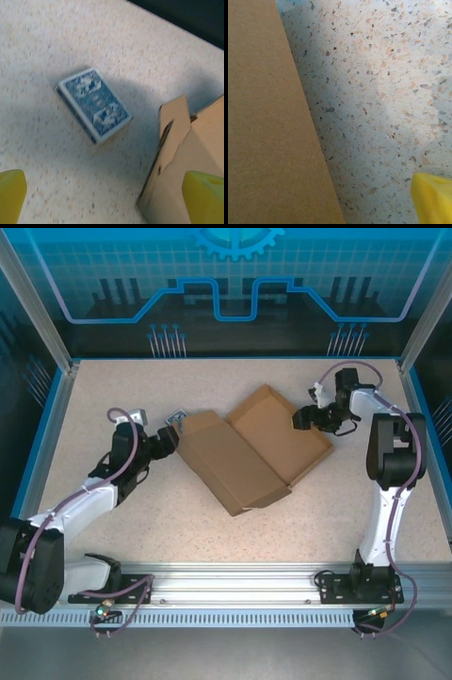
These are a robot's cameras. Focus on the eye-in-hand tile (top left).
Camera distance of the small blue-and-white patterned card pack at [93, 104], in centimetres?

24.4 cm.

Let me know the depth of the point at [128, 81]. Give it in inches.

12.5 in.

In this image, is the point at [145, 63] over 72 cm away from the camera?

No.

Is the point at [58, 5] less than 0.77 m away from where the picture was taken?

Yes.

